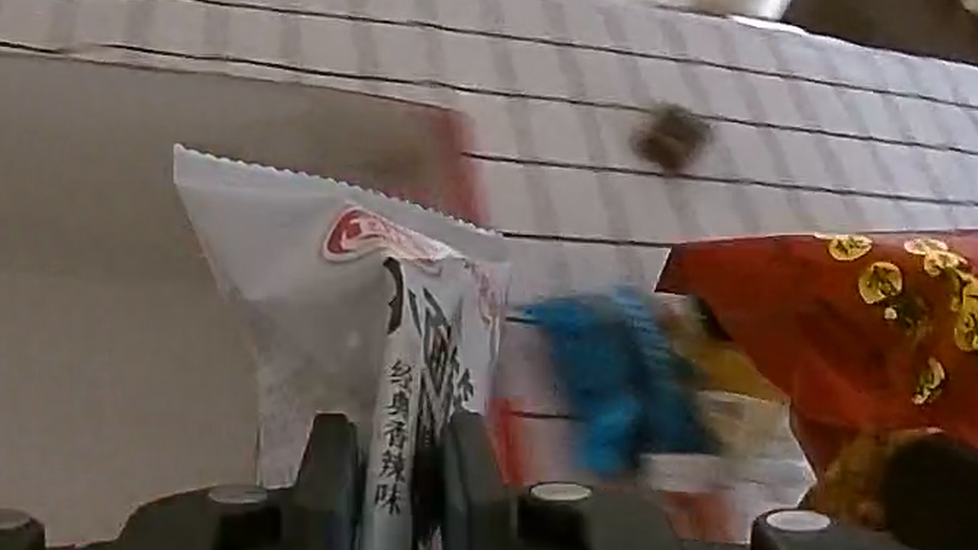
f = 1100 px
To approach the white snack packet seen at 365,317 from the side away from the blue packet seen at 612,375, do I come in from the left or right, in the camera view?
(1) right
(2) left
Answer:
(2) left
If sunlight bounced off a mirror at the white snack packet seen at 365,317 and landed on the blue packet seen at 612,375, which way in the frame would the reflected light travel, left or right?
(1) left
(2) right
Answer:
(2) right
